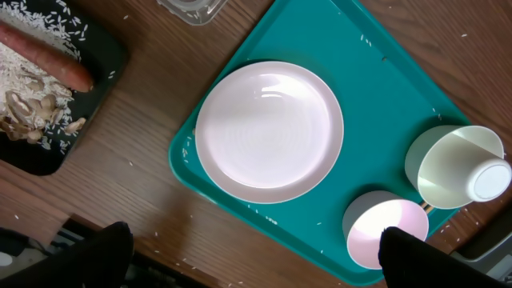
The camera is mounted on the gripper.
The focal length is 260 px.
The fingertips will meet the carrot after a gripper-frame move of eight inches to the left, one inch up and eight inches forward.
The horizontal and vertical correction to target the shallow black tray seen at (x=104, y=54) is seven inches to the left and one inch up.
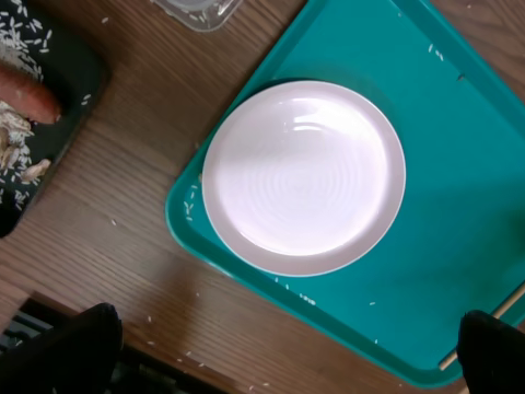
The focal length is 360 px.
The fingertips will meet the carrot after a gripper-frame move of eight inches to the left, one inch up and eight inches forward.
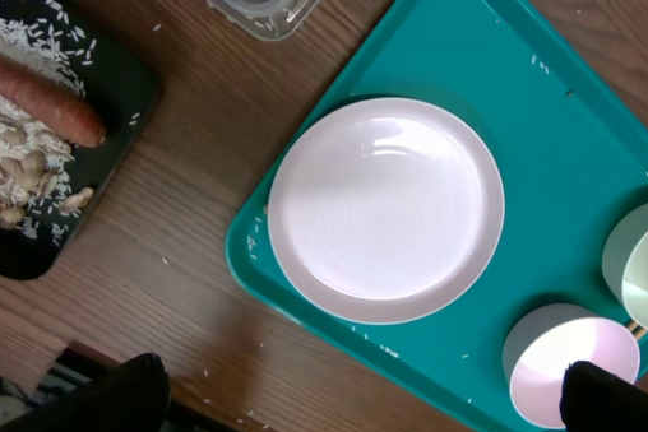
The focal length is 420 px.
The fingertips will meet the shallow black tray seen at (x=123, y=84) after a gripper-frame move of seven inches to the left, one inch up and nine inches forward.
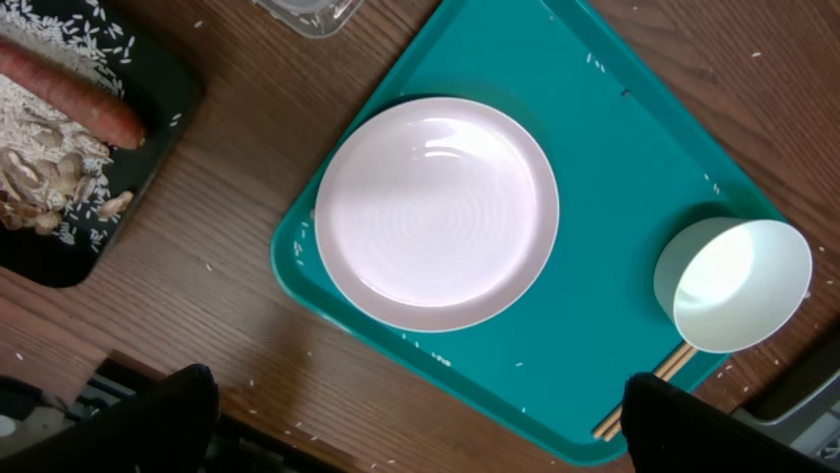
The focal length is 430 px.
The fingertips will meet the carrot after a gripper-frame move of eight inches to the left, one inch up and eight inches forward.
